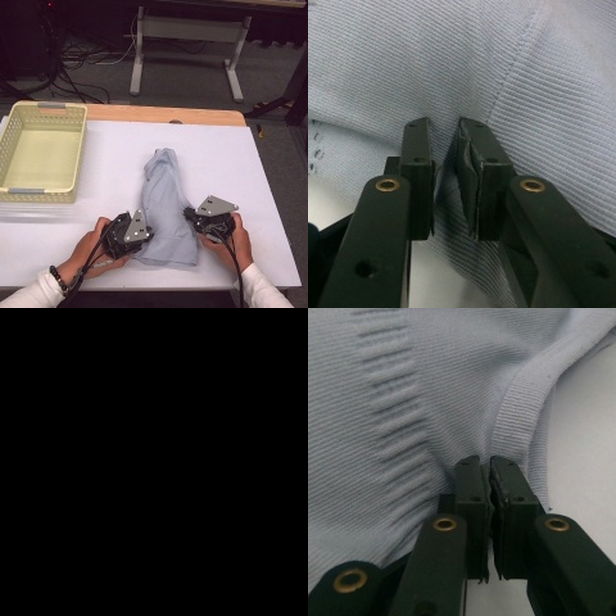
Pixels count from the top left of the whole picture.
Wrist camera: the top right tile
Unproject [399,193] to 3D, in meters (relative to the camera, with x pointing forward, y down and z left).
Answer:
(0.070, 0.010, 0.016)

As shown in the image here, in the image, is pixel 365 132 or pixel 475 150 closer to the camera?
pixel 475 150

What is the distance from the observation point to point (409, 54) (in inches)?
3.93

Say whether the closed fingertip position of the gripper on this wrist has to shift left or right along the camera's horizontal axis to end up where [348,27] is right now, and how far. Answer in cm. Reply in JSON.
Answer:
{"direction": "left", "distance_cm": 3.8}

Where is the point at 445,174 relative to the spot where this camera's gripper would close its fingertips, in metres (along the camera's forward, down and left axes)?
(-0.005, 0.006, 0.001)

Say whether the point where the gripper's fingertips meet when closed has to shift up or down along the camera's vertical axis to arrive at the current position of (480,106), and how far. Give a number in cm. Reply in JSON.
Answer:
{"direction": "up", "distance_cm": 1.9}

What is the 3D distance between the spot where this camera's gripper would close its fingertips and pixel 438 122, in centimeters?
1.5

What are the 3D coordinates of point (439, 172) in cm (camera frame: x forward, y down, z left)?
(10.7, 0.7, 0.9)

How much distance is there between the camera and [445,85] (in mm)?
104

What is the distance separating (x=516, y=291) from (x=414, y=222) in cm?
3.3

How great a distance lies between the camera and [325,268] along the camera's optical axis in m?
0.061

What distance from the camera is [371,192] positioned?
69 millimetres

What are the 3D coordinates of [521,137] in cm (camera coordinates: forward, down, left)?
(10.4, -0.6, -2.1)

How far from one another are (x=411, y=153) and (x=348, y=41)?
0.176 ft

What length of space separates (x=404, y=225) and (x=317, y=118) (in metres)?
0.071

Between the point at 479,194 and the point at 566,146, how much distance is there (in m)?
0.037

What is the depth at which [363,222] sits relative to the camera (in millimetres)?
59

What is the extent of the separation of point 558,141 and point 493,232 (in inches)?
1.55

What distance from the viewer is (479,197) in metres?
0.083

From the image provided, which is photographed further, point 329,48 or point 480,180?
point 329,48

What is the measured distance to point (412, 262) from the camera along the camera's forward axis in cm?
10.3

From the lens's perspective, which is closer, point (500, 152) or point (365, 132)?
point (500, 152)

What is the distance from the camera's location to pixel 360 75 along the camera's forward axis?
0.336ft

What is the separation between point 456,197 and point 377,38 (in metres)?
0.065

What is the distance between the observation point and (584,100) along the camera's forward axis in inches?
3.96
